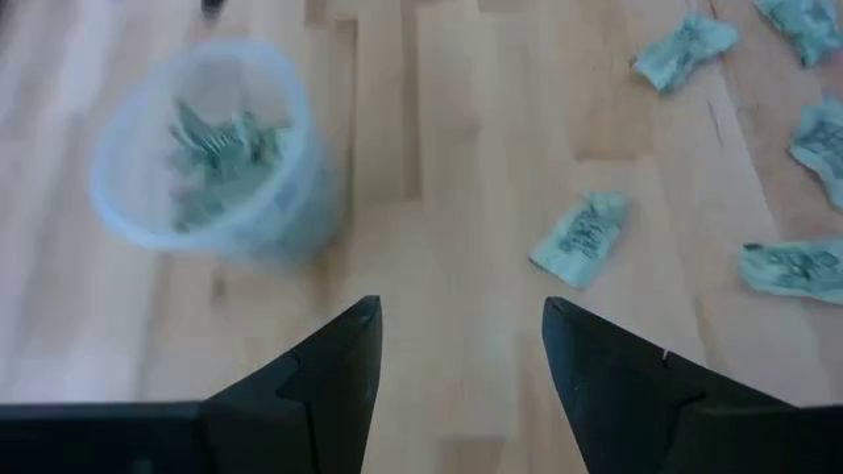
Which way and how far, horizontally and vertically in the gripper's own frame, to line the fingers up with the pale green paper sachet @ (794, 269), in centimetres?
right by 16.1 cm, then down by 2.4 cm
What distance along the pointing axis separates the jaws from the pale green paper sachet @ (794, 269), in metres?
0.083 m
